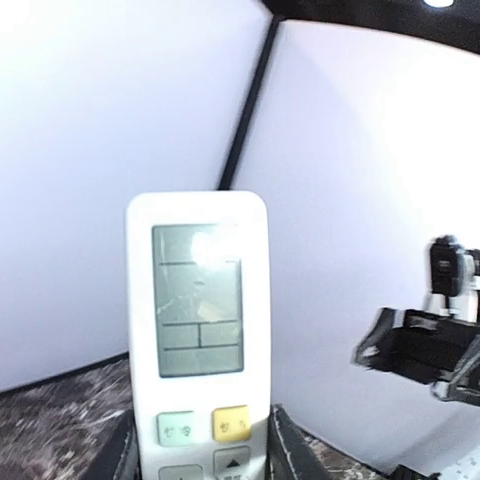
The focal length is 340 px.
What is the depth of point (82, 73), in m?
0.480
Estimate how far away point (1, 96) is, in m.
0.396
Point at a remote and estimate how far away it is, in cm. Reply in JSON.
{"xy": [197, 244], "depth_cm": 8.0}
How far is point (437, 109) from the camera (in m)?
0.571
